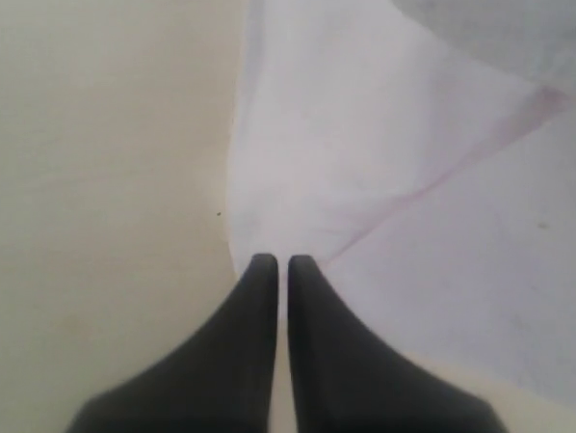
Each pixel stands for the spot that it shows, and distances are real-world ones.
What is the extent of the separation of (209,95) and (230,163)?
1.43 inches

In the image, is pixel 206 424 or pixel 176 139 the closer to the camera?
pixel 206 424

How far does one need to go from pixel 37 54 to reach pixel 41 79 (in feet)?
0.040

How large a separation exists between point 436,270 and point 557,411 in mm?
97

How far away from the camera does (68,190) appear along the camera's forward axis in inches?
8.13

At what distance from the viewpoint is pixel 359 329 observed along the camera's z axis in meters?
0.082

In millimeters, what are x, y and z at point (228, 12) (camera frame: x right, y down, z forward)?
(-31, -107, 245)

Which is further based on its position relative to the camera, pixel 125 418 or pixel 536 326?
pixel 536 326

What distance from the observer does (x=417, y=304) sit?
0.239m

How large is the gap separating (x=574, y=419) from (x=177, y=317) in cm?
20.8

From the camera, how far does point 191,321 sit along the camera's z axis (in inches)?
8.43

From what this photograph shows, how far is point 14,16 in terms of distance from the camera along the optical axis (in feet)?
0.693

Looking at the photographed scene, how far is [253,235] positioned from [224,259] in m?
0.017

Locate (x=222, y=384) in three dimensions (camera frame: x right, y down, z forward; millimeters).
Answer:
(-8, 21, 62)

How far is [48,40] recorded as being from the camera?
8.43 inches

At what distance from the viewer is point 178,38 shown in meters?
0.234

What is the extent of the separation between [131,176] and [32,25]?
0.267ft

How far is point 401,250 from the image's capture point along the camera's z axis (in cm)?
23.8

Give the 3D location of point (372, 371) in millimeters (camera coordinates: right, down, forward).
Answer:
(12, 21, 66)

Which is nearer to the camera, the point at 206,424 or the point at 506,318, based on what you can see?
the point at 206,424

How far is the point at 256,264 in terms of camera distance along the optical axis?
10.9 cm
